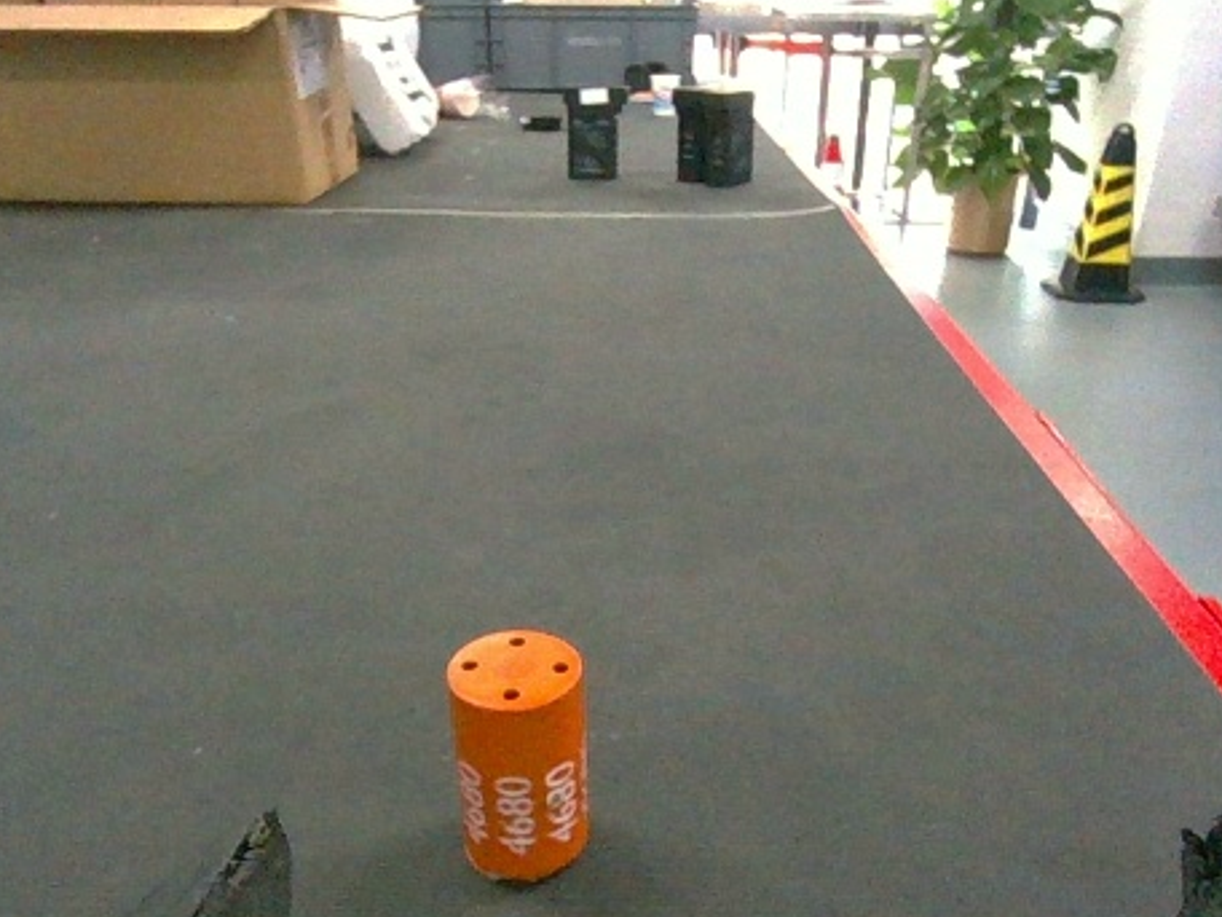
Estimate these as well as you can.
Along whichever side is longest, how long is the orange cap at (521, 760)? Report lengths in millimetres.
Approximately 88 millimeters.
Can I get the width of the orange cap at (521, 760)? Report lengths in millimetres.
Approximately 44 millimeters.
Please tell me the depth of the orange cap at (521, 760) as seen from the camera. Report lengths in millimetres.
Approximately 347 millimeters.
